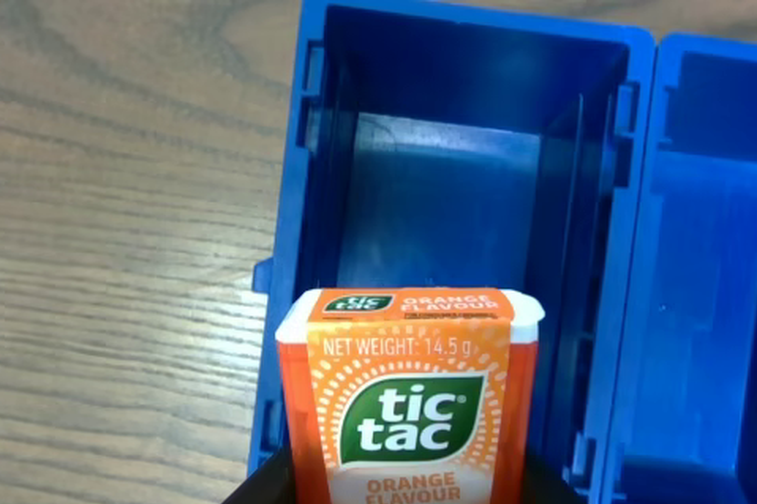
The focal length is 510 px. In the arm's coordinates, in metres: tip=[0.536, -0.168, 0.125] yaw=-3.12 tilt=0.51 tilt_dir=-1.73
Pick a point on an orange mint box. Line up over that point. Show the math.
Orange mint box: at (413, 417)
Going straight down, the gripper lands at: (399, 475)
Error right in the picture ≈ 0.001 m
Error up in the picture ≈ 0.016 m
Picture right, in the arm's axes = (cos(yaw), sin(yaw)) = (cos(-3.12), sin(-3.12)) = (-1.000, -0.022)
Picture up, in the arm's axes = (-sin(yaw), cos(yaw)) = (0.022, -1.000)
Move = error right * picture right + error up * picture up = 0.001 * (-1.000, -0.022) + 0.016 * (0.022, -1.000) = (-0.001, -0.016) m
Goal = tip + move = (0.536, -0.168) + (-0.001, -0.016) = (0.535, -0.184) m
Distance to move = sqrt((-0.001)^2 + (-0.016)^2) = 0.016 m
Lined up to begin with (within 0.02 m)? 0.016 < 0.02, so yes
